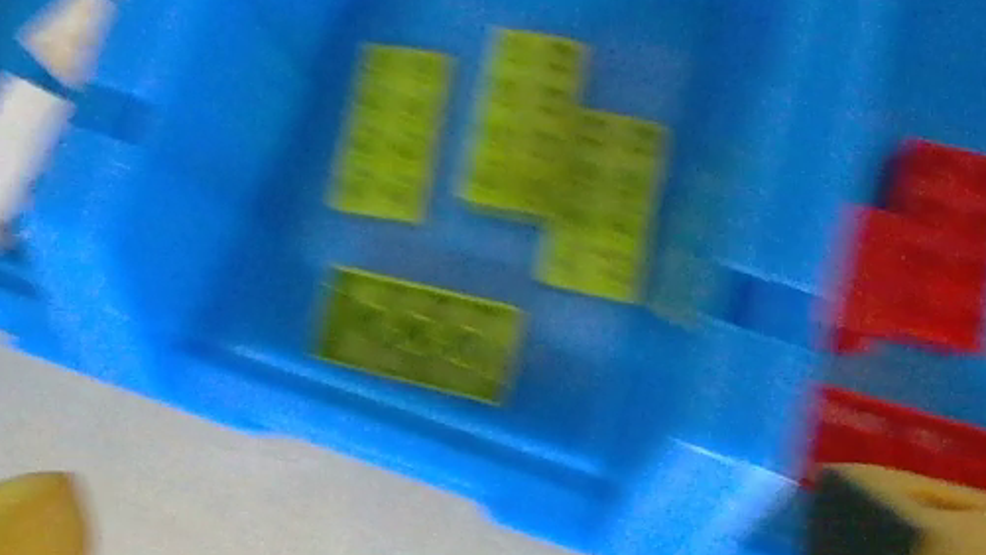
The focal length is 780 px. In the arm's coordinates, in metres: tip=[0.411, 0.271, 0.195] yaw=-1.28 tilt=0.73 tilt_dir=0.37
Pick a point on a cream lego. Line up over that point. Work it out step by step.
Cream lego: pixel (22, 148)
Where the gripper would land: (479, 468)
Gap right in the image ≈ -0.161 m
Gap up in the image ≈ 0.108 m
Image right, in the arm's axes = (cos(yaw), sin(yaw)) = (cos(-1.28), sin(-1.28)) = (0.287, -0.958)
Image up, in the arm's axes = (-sin(yaw), cos(yaw)) = (0.958, 0.287)
Move = gap right × image right + gap up × image up = -0.161 × (0.287, -0.958) + 0.108 × (0.958, 0.287) = (0.057, 0.185) m
New position = tip + move = (0.411, 0.271) + (0.057, 0.185) = (0.468, 0.456) m
Distance to move = √(0.057² + 0.185²) = 0.194 m
Lined up before moving (within 0.02 m)? 0.194 ≥ 0.02, so no
